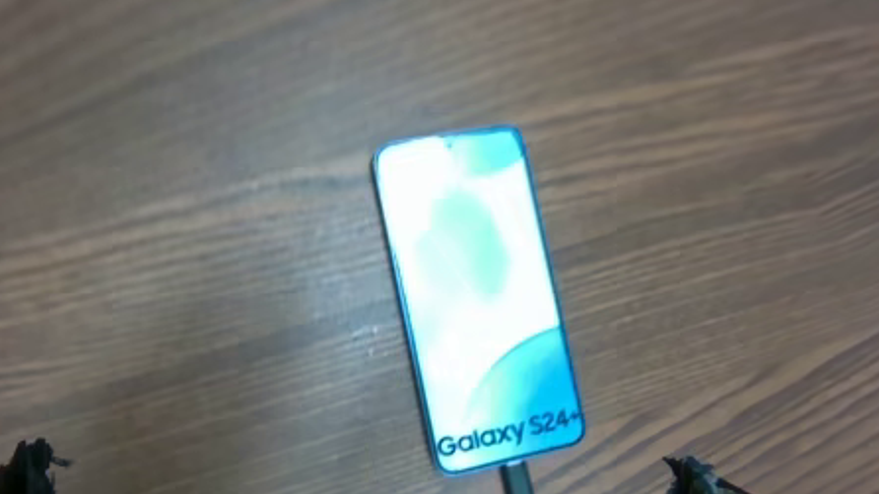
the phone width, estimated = 7.5 centimeters.
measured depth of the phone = 30.5 centimeters.
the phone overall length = 15.7 centimeters.
